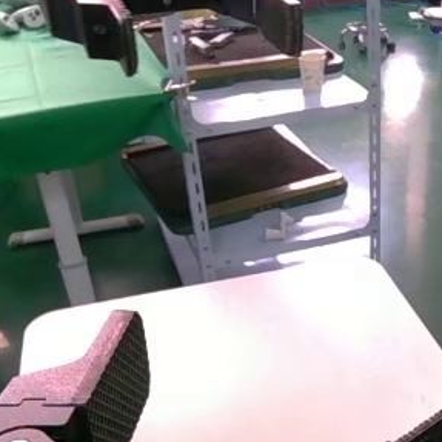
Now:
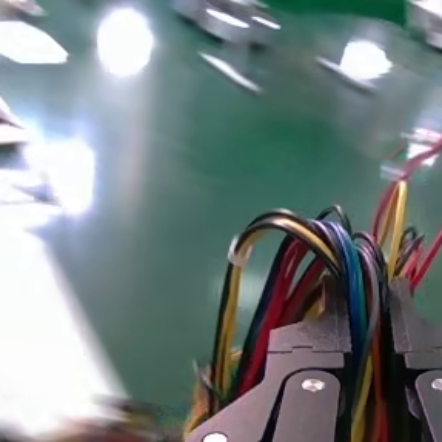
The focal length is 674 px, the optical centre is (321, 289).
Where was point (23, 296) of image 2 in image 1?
[383, 317]
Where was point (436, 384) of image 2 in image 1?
on the gripper
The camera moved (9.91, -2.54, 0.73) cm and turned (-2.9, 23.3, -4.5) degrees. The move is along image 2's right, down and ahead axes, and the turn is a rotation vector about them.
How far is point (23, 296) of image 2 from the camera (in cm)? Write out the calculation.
In image 1: (383, 317)
Lens distortion: small
Corrected for the turn = (383, 317) rotated by (2.9, -23.3, 4.5) degrees = (101, 277)
Shift in x = 101 - 23 = 78 px
Pixels from centre = 101 - 321 = -220 px
Depth = (focal length * move right - pixels from centre * move ahead) / shift = (674 * 9.91 - (-220) * 0.73) / 78 = (6679.34 - (-160.6)) / 78 = 6839.94 / 78 = 87.7 cm
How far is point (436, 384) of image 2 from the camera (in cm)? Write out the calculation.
In image 1: it moves with the camera, so can't triangulate
Depth: about 11.2 cm
